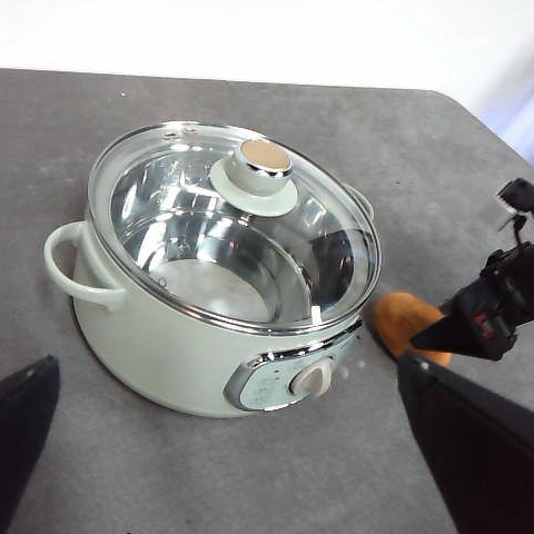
Question: In the camera image, is it false that the pot handle at (111, 299) isn't on the lid at (239, 234)'s left?
Answer: Yes

Question: Were both items moved onto the same ray from the camera without changing their distances, which would be the occluder, the lid at (239, 234) or the pot handle at (111, 299)?
Answer: The pot handle

Question: To get the pot handle at (111, 299) centred in the shot as soon as possible, should the camera turn left or right?
Answer: Left

Question: In a re-render with exponential distance fog, which would show stronger contrast, the pot handle at (111, 299) or the lid at (239, 234)?
Answer: The pot handle

